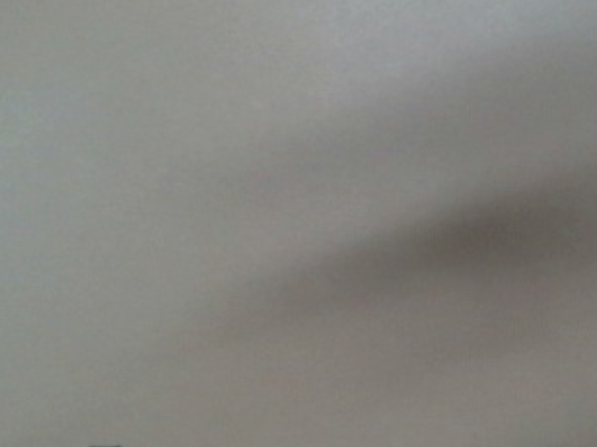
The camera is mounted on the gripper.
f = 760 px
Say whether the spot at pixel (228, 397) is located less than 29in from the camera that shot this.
Yes
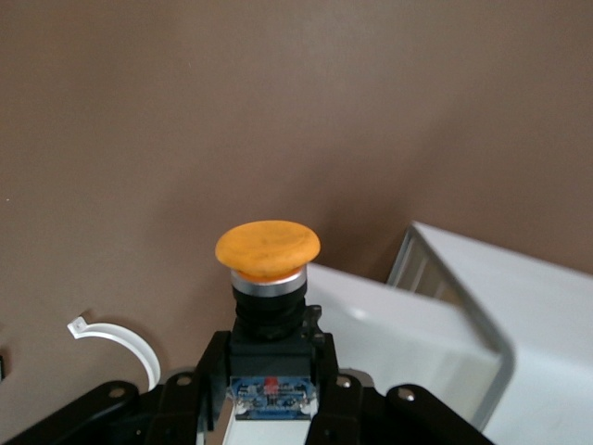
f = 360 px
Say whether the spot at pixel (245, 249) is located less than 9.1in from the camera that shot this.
Yes
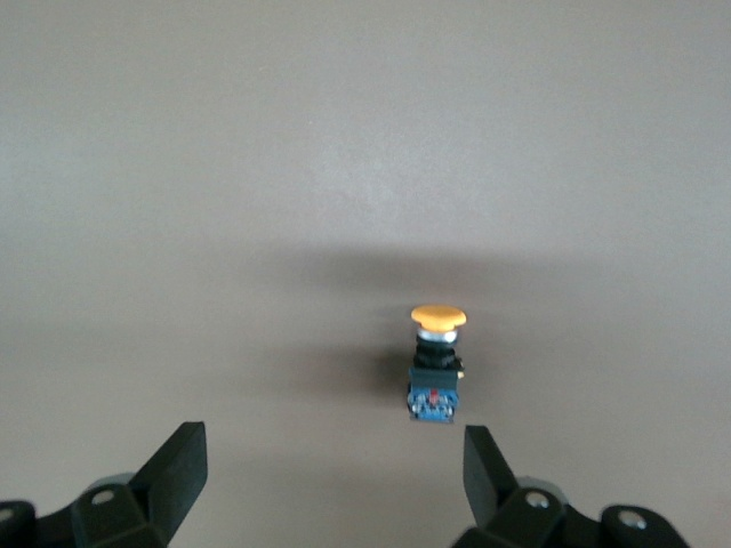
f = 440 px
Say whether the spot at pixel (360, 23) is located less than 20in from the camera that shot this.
Yes
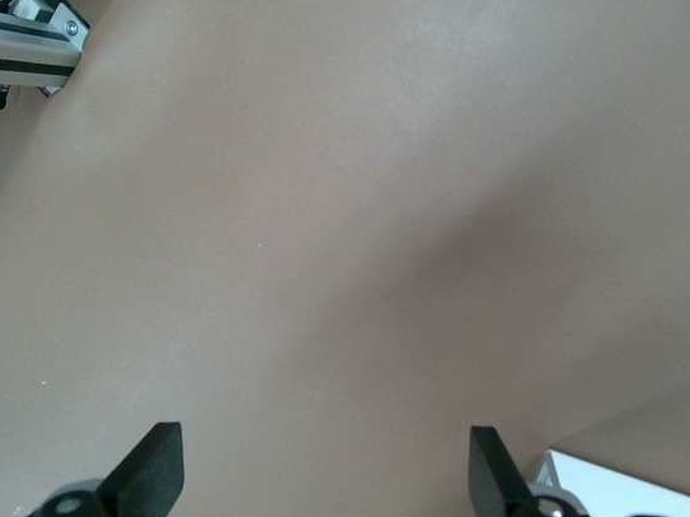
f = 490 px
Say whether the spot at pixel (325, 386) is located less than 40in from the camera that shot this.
Yes
